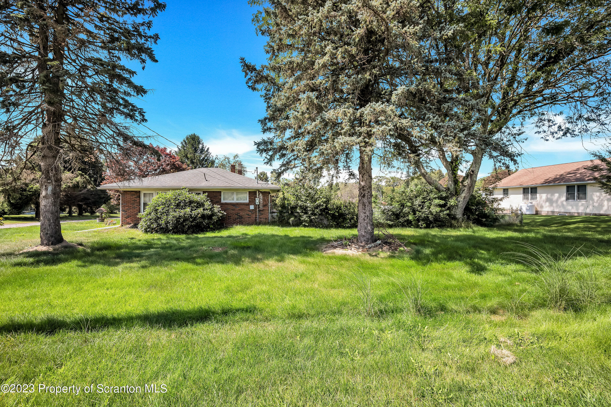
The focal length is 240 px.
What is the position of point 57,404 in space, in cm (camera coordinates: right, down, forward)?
(-208, 168, 200)

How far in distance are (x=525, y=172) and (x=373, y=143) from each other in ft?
109

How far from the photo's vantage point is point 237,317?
3.78 meters

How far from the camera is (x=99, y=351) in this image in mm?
2723

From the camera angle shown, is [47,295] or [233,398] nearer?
[233,398]

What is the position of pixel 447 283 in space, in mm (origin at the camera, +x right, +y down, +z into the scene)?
(3177, 1797, 5367)

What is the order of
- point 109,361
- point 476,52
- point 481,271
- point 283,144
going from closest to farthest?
1. point 109,361
2. point 481,271
3. point 283,144
4. point 476,52

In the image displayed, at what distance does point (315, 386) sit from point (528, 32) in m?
15.9

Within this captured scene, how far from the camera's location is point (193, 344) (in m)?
2.95

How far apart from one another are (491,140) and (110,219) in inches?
984

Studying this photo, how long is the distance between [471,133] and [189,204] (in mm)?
13482

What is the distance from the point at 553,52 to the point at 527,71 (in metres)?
1.17

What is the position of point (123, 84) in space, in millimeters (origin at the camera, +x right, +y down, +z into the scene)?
(-6266, -4104, 8250)

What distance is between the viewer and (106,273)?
18.9ft

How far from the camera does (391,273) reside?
5.96m

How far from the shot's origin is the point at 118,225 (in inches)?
698

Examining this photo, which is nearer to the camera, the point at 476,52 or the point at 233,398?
the point at 233,398

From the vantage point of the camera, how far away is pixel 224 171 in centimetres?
2055

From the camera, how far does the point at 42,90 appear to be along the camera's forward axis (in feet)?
21.3

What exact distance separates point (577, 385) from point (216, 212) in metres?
14.4

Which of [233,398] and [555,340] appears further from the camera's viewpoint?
[555,340]

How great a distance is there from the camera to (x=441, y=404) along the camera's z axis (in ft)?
6.69

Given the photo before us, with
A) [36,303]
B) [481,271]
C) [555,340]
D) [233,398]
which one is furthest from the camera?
[481,271]
